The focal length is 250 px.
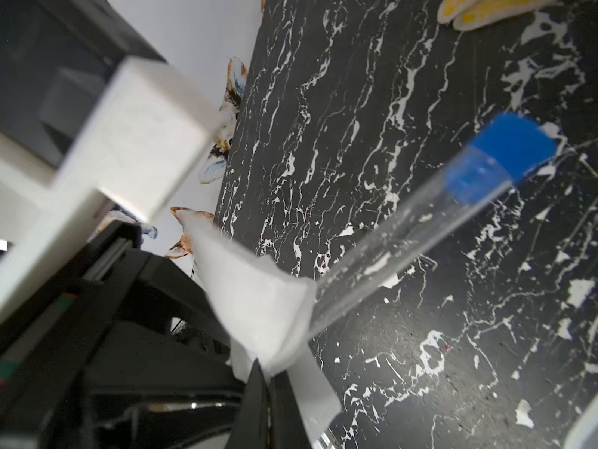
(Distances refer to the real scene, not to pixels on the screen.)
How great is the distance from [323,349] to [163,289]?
1.038ft

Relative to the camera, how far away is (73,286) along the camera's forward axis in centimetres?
7.7

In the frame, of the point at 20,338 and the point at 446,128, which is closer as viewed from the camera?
the point at 20,338

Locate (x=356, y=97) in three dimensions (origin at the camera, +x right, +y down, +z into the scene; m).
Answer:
(0.075, -0.161, 0.355)

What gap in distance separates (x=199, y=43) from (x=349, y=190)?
17.86 inches

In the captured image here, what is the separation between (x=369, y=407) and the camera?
31.2 cm

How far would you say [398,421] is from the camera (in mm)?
288

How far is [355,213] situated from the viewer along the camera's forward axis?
34.4cm

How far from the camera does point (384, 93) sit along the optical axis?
32.8 centimetres

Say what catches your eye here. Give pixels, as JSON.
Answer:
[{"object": "white cloth", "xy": [256, 303]}, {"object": "yellow glove", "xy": [486, 12]}]

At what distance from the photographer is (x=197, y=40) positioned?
1.682 feet

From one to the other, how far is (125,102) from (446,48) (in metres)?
0.34

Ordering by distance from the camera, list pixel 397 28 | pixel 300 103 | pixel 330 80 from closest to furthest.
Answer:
pixel 397 28 < pixel 330 80 < pixel 300 103

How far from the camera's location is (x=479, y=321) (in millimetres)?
247

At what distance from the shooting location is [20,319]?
6.2 cm

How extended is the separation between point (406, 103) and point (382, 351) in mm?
271

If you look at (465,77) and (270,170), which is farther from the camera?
(270,170)

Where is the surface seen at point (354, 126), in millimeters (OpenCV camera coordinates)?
(72, -124, 354)
